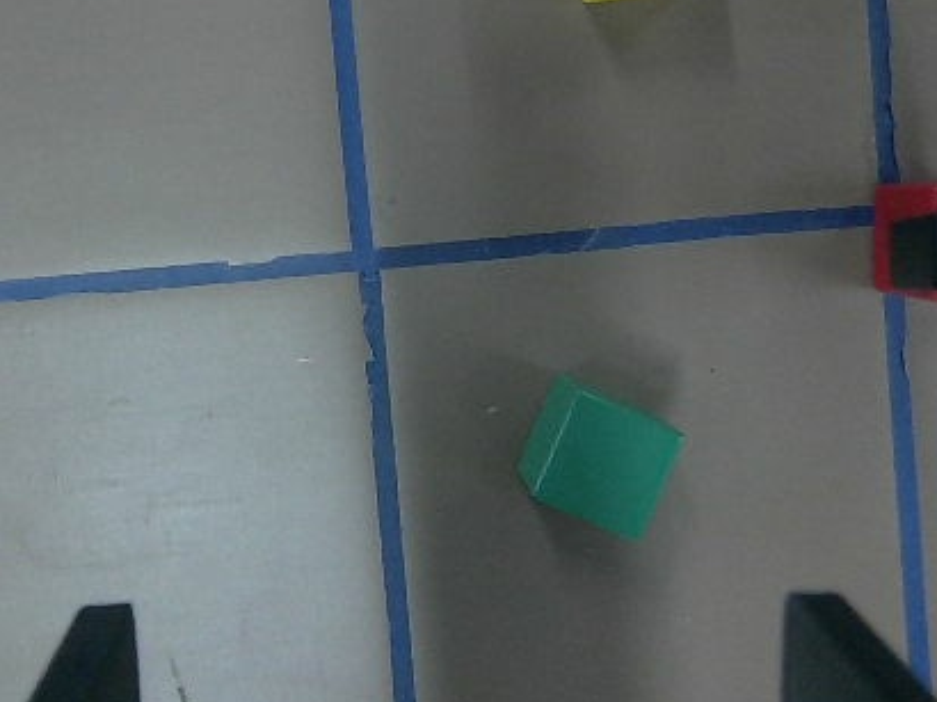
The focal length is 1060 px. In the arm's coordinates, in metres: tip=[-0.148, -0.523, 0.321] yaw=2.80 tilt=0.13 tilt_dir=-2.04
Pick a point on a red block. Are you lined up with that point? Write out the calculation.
Red block: pixel (899, 202)
Going straight down, the gripper lands at: (392, 377)
Error right in the image ≈ 0.224 m
Error up in the image ≈ 0.075 m
Image right, in the arm's axes = (cos(yaw), sin(yaw)) = (cos(2.80), sin(2.80)) = (-0.942, 0.335)
Image up, in the arm's axes = (-sin(yaw), cos(yaw)) = (-0.335, -0.942)
Move = error right × image right + error up × image up = 0.224 × (-0.942, 0.335) + 0.075 × (-0.335, -0.942) = (-0.236, 0.004) m
New position = tip + move = (-0.148, -0.523) + (-0.236, 0.004) = (-0.384, -0.519) m
Length of the move = √((-0.236)² + 0.004²) = 0.236 m
Lined up (within 0.02 m)? 0.236 ≥ 0.02, so no
